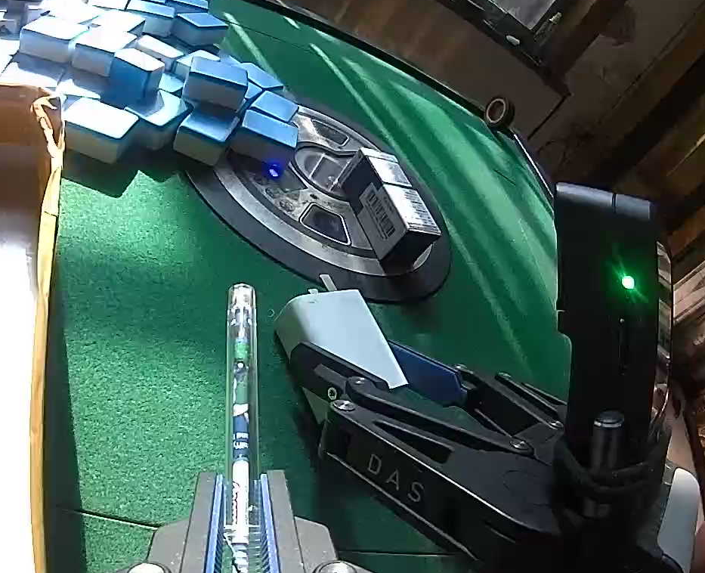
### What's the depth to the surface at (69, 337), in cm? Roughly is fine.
17 cm from the camera.

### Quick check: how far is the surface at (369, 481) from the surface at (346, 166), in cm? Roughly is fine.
Roughly 29 cm in a straight line.

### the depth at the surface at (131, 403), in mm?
Roughly 167 mm from the viewpoint.

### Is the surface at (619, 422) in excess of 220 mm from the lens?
no

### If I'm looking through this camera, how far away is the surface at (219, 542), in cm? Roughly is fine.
Close to 8 cm.

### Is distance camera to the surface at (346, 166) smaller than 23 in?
yes

